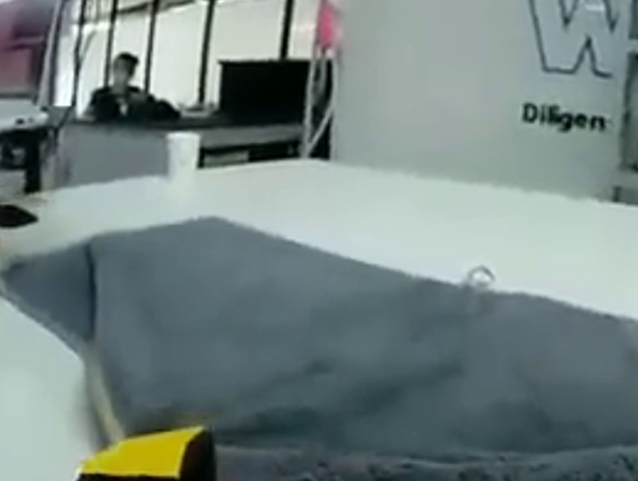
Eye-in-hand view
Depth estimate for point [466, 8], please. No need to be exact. Its depth is about 262 centimetres.
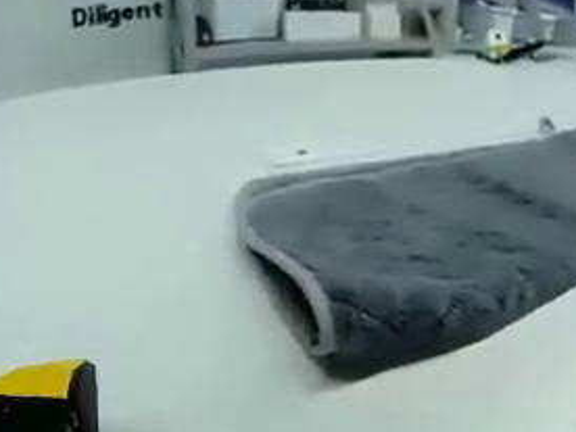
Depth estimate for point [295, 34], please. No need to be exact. Its depth is about 216 centimetres.
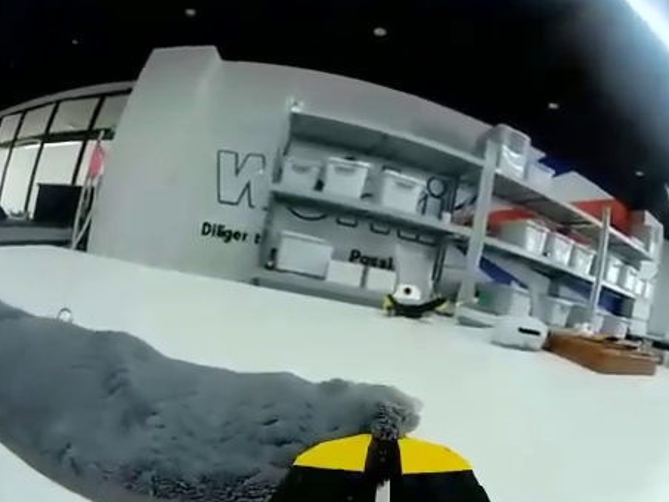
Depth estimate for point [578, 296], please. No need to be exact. Its depth is about 282 centimetres.
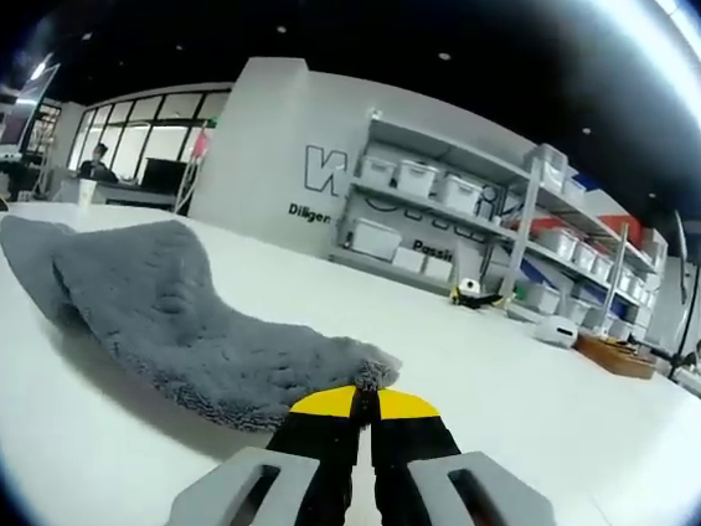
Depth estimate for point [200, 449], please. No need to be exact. Its depth is about 9 centimetres.
